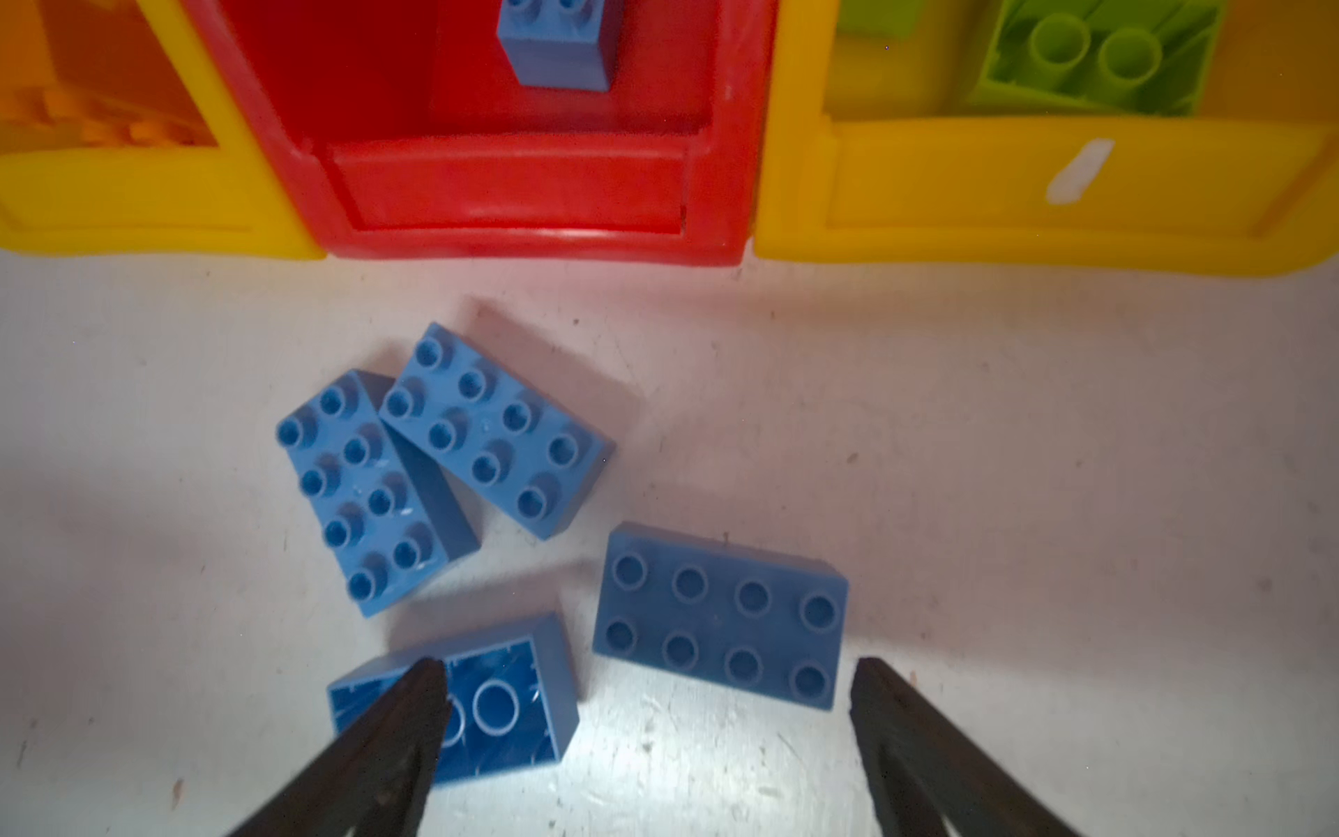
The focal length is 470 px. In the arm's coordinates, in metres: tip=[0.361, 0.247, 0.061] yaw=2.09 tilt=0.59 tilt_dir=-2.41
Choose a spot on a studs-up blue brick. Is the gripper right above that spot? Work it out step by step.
Studs-up blue brick: at (722, 614)
Spot straight below the gripper: (668, 633)
Gap right in the picture ≈ 0.015 m
Gap up in the picture ≈ 0.005 m
Picture right, in the arm's axes = (cos(yaw), sin(yaw)) = (cos(2.09), sin(2.09)) = (-0.496, 0.868)
Picture up, in the arm's axes = (-sin(yaw), cos(yaw)) = (-0.868, -0.496)
Move = gap right × picture right + gap up × picture up = 0.015 × (-0.496, 0.868) + 0.005 × (-0.868, -0.496) = (-0.012, 0.011) m
New position = tip + move = (0.361, 0.247) + (-0.012, 0.011) = (0.349, 0.258) m
Distance to move = √((-0.012)² + 0.011²) = 0.016 m
Lined up (within 0.02 m)? 0.016 < 0.02, so yes
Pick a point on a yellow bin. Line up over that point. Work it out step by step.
Yellow bin: at (890, 178)
Spot straight below the gripper: (668, 633)
Gap right in the picture ≈ 0.054 m
Gap up in the picture ≈ 0.104 m
Picture right, in the arm's axes = (cos(yaw), sin(yaw)) = (cos(2.09), sin(2.09)) = (-0.496, 0.868)
Picture up, in the arm's axes = (-sin(yaw), cos(yaw)) = (-0.868, -0.496)
Move = gap right × picture right + gap up × picture up = 0.054 × (-0.496, 0.868) + 0.104 × (-0.868, -0.496) = (-0.117, -0.005) m
New position = tip + move = (0.361, 0.247) + (-0.117, -0.005) = (0.244, 0.242) m
Distance to move = √((-0.117)² + (-0.005)²) = 0.117 m
Already lined up (within 0.02 m)? 0.117 ≥ 0.02, so no
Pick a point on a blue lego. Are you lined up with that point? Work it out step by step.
Blue lego: at (555, 36)
Spot straight below the gripper: (668, 633)
Gap right in the picture ≈ -0.033 m
Gap up in the picture ≈ 0.162 m
Picture right, in the arm's axes = (cos(yaw), sin(yaw)) = (cos(2.09), sin(2.09)) = (-0.496, 0.868)
Picture up, in the arm's axes = (-sin(yaw), cos(yaw)) = (-0.868, -0.496)
Move = gap right × picture right + gap up × picture up = -0.033 × (-0.496, 0.868) + 0.162 × (-0.868, -0.496) = (-0.124, -0.109) m
New position = tip + move = (0.361, 0.247) + (-0.124, -0.109) = (0.237, 0.138) m
Distance to move = √((-0.124)² + (-0.109)²) = 0.165 m
Lined up (within 0.02 m)? 0.165 ≥ 0.02, so no
